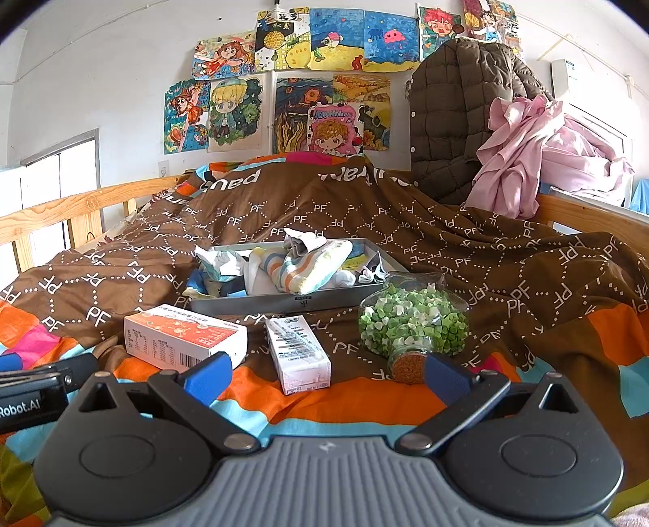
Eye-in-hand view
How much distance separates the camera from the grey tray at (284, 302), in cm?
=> It's 42.4 cm away.
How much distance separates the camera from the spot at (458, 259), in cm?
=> It's 54.1 cm away.
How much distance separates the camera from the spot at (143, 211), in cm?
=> It's 76.2 cm away.
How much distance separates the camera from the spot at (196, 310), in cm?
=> It's 39.8 cm away.
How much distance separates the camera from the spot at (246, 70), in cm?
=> It's 109.8 cm away.
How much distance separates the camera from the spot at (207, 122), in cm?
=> It's 118.9 cm away.
